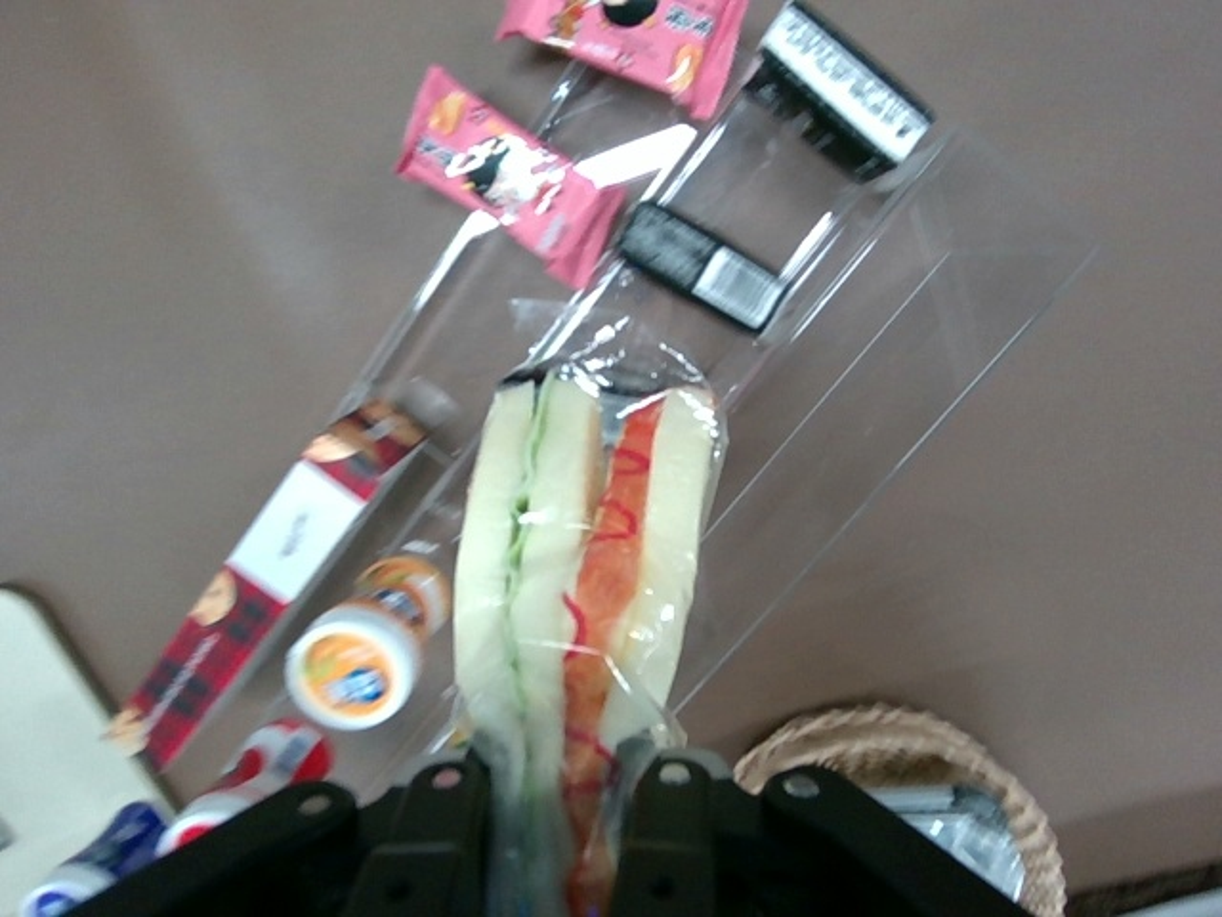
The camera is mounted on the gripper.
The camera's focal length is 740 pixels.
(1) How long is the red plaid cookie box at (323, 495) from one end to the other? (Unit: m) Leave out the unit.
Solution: 0.253
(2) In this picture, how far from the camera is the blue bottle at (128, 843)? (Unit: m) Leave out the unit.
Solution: 0.534
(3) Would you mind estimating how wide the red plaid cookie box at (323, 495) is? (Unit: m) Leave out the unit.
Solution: 0.041
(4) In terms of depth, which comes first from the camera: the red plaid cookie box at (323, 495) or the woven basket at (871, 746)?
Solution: red plaid cookie box
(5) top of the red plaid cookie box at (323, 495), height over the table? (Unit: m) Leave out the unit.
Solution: 0.113
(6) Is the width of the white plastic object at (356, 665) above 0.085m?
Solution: No
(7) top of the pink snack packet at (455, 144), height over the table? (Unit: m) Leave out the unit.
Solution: 0.067
